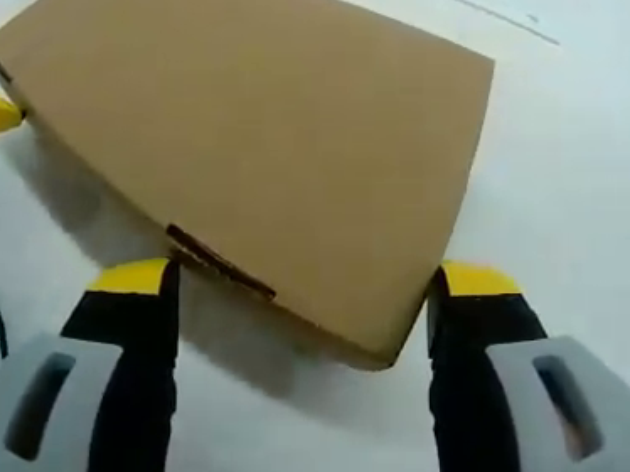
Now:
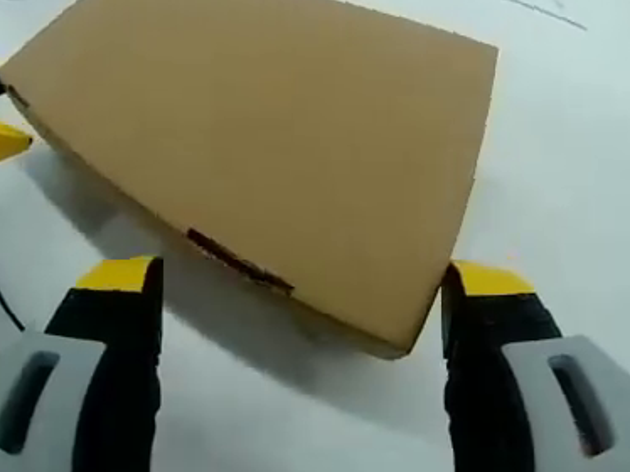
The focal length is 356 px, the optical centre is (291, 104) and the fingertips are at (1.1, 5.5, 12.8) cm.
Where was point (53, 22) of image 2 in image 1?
out of view
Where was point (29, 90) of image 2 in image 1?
[14, 65]
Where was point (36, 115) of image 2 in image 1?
[19, 92]
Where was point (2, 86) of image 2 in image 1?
out of view
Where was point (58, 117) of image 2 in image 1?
[41, 96]
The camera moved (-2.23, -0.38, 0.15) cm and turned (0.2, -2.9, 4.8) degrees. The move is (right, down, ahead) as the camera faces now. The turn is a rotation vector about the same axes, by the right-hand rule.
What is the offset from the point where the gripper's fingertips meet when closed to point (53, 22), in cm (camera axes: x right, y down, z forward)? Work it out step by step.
In image 1: out of view, so can't triangulate
Estimated depth ~ 21.6 cm
Right of the camera ~ -17.8 cm
Down from the camera ~ -6.1 cm
Offset = (right, down, depth) - fingertips = (-17.8, -6.1, 21.6) - (1.1, 5.5, 12.8) = (-18.9, -11.6, 8.8) cm
Would closing now pinch that exact spot? no
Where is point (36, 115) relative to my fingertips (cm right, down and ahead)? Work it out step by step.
In image 1: (19, 92)
Lens distortion: too large to triangulate
Estimated depth ~ 15.9 cm
Right of the camera ~ -14.1 cm
Down from the camera ~ 0.6 cm
Offset = (right, down, depth) - fingertips = (-14.1, 0.6, 15.9) - (1.1, 5.5, 12.8) = (-15.2, -4.9, 3.1) cm
Would closing now pinch that exact spot? no
